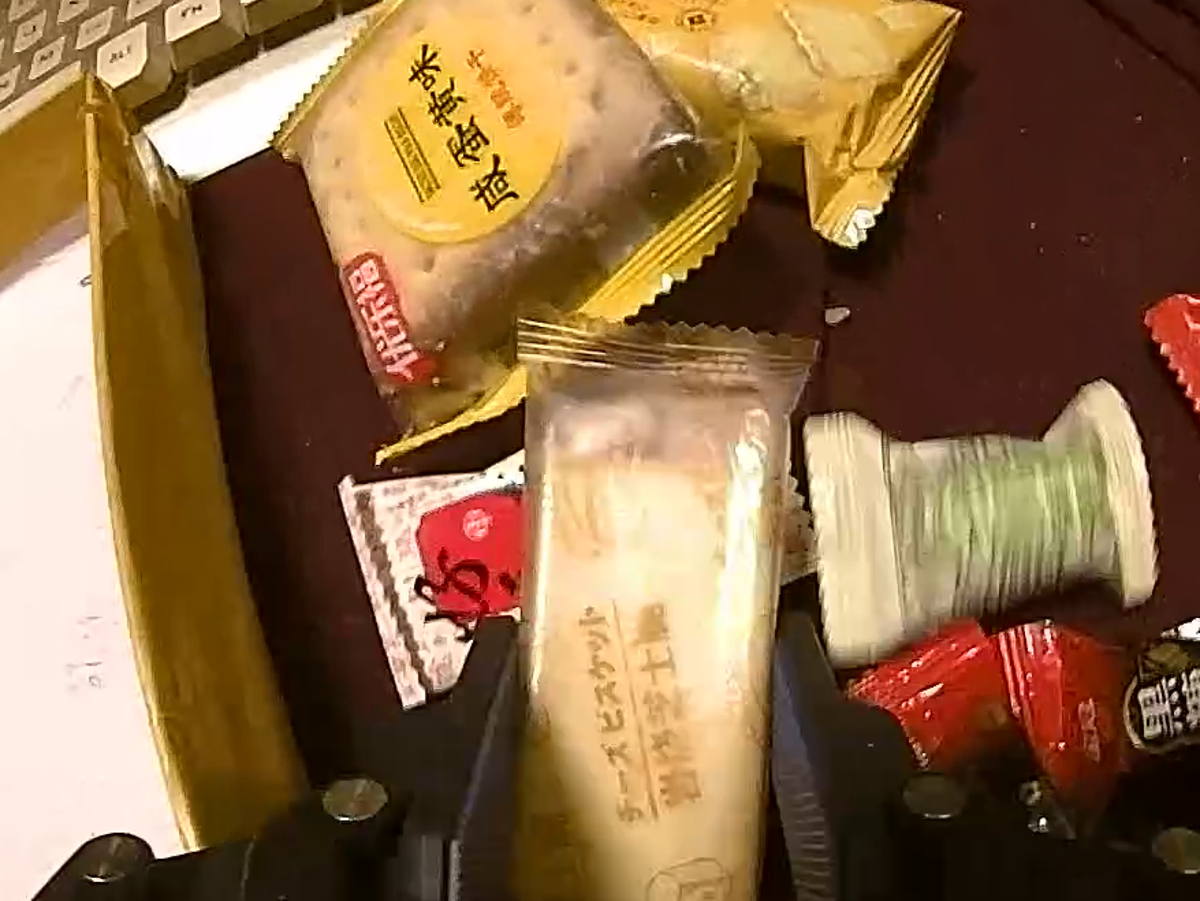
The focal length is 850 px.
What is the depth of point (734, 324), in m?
0.146
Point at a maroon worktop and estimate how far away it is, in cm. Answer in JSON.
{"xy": [1066, 181], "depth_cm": 15.3}
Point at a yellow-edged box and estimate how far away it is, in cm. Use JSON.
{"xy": [164, 399], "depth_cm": 13.2}
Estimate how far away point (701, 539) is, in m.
0.112
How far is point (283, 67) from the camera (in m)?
0.190
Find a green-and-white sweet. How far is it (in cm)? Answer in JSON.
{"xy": [977, 516], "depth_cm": 11.3}
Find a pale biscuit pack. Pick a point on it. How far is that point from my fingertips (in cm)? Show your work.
Where the fingertips would meet: at (641, 643), depth ≈ 13.1 cm
Pale biscuit pack: at (649, 618), depth ≈ 10.9 cm
Ahead = object depth − fingertip depth = 10.9 − 13.1 = -2.2 cm
Right of the fingertips ≈ 0.1 cm
Down from the fingertips ≈ -0.9 cm
Total distance = √(ahead² + right² + down²) = √((-2.2)² + 0.1² + (-0.9)²) = 2.4 cm
